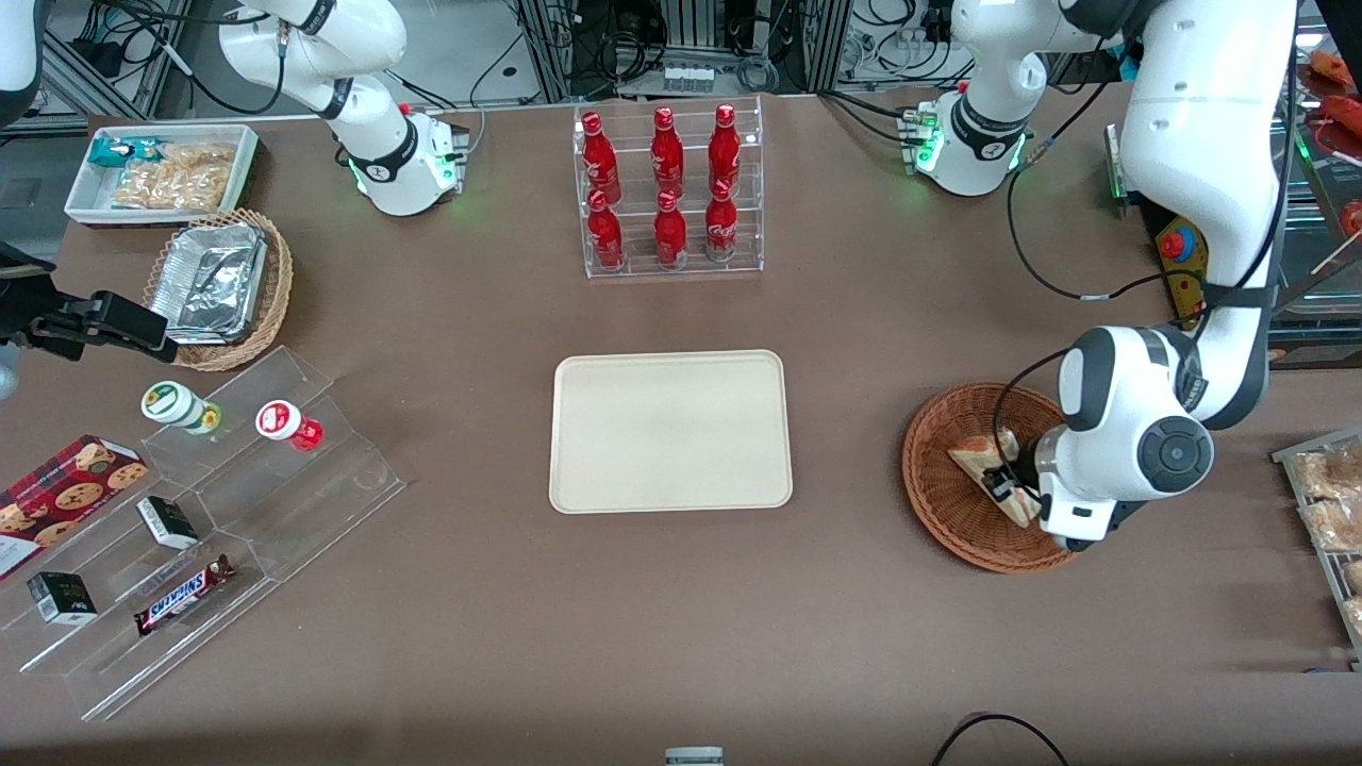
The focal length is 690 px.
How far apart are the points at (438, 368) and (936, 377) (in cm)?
84.2
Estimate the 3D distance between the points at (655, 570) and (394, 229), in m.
0.803
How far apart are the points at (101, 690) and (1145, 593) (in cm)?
152.2
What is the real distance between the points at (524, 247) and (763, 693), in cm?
85.5
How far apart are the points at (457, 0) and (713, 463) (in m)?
2.231
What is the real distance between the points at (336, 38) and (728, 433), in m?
0.808
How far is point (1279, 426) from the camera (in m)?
1.076
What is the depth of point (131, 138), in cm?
133.6
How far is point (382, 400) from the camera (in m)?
1.166
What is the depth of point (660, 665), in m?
0.990
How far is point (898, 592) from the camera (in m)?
1.010
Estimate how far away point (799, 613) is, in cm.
100.8
